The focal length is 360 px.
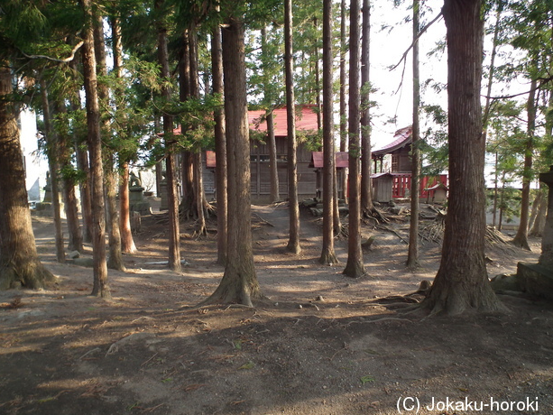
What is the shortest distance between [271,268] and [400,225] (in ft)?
27.2

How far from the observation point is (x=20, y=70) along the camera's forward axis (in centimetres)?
700

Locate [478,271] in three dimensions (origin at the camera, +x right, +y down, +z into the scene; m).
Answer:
(2.96, 0.93, 5.25)

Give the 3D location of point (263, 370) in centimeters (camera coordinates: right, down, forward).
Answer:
(-15, 188, 413)

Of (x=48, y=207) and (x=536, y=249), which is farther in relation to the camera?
(x=48, y=207)

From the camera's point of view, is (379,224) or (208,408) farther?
(379,224)

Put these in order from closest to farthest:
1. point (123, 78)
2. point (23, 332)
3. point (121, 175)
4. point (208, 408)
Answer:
point (208, 408) → point (23, 332) → point (123, 78) → point (121, 175)

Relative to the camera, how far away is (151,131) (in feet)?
35.9

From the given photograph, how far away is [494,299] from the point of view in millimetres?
5161

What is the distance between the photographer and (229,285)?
20.9ft

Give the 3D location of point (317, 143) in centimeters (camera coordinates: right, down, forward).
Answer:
(235, -360, 2028)

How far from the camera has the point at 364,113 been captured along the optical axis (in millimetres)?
18104

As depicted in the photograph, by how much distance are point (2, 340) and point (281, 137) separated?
77.8ft

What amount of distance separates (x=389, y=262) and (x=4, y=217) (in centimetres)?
1345

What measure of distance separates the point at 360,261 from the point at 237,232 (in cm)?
767

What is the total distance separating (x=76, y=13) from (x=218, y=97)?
15.7 feet

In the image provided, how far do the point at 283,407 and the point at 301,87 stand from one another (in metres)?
19.3

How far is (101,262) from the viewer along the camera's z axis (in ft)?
24.0

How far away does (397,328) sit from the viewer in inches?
194

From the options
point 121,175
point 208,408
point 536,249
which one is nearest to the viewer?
point 208,408

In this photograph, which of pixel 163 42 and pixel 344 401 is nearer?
pixel 344 401

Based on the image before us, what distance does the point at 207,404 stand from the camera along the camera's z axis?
3564 millimetres

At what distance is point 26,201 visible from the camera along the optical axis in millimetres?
7600
